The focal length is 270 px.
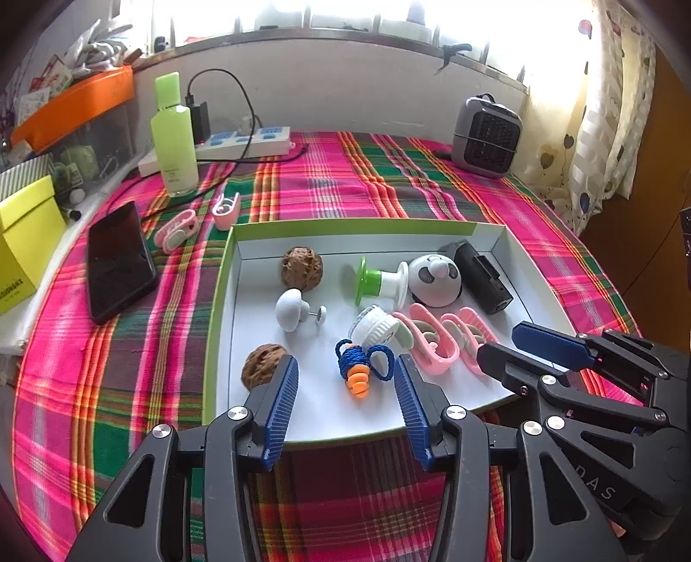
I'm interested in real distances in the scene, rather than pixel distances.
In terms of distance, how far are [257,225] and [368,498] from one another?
0.187 metres

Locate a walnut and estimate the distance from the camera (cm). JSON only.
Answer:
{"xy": [264, 368], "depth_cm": 12.4}

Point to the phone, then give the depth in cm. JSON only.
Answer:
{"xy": [117, 260], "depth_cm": 17.7}

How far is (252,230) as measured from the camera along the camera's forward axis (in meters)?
0.182

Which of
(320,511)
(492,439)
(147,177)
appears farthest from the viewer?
(147,177)

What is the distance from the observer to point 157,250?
0.657ft

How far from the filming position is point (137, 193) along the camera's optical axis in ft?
0.896

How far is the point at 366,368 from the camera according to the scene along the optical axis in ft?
0.437

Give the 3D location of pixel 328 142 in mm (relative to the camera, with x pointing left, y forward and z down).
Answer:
(28, 389, -249)

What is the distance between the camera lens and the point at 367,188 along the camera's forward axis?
283 millimetres

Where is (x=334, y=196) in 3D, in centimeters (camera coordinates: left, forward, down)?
(1.2, 27.2, -10.4)

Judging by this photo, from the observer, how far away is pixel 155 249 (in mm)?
201

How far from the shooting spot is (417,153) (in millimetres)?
401

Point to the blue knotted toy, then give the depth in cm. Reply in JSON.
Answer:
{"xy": [362, 368], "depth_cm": 13.2}

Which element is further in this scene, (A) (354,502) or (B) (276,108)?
(B) (276,108)

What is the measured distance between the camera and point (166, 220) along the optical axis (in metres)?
0.231

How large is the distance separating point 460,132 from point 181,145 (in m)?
0.394

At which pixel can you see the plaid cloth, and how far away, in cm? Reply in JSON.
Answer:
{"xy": [389, 186], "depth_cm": 29.5}

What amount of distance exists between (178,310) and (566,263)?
42.3 cm

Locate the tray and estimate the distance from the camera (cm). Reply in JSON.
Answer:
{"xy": [218, 303], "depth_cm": 13.7}

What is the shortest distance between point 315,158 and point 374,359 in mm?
305

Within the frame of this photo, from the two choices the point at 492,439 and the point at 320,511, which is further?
the point at 320,511

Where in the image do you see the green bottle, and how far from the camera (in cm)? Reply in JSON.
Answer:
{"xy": [175, 138], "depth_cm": 21.2}
